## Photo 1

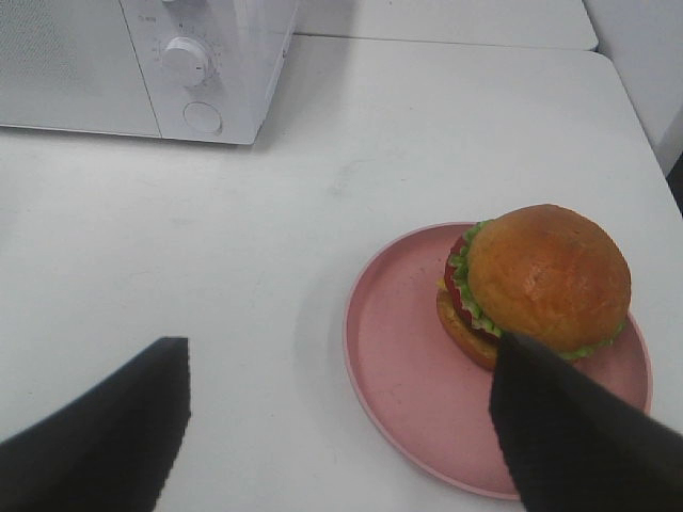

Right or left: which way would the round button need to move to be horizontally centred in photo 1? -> Right
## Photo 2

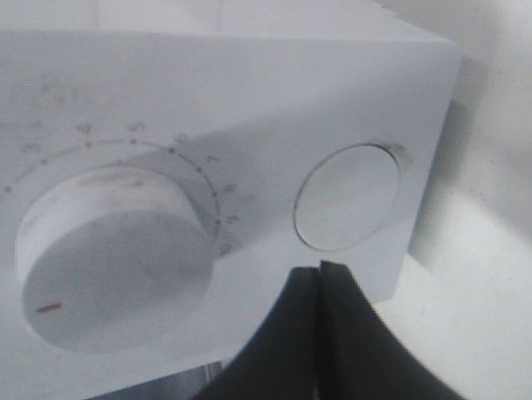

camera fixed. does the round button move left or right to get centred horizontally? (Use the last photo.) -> Left
